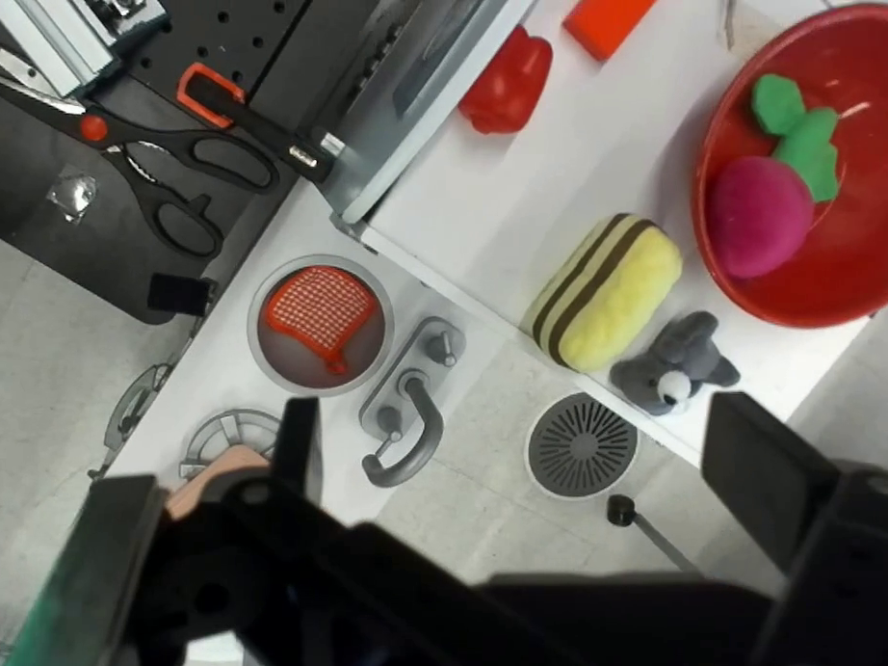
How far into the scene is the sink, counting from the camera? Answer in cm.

About 81 cm.

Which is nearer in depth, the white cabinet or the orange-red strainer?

The white cabinet.

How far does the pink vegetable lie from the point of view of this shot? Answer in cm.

About 37 cm.

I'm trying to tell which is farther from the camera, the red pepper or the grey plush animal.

The grey plush animal.

